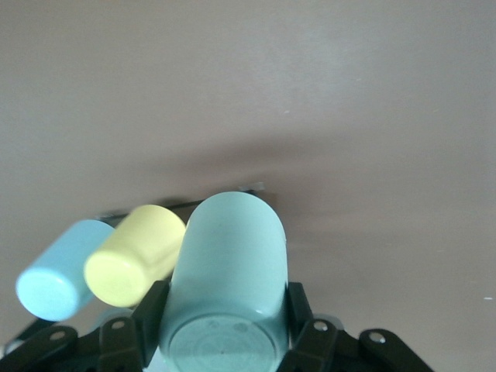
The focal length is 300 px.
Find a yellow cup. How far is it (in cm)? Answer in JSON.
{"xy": [138, 255], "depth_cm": 25.8}
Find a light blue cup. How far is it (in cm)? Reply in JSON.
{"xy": [225, 319], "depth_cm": 12.3}
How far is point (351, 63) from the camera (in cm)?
34.2
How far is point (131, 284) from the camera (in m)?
0.255
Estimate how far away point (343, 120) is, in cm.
36.0
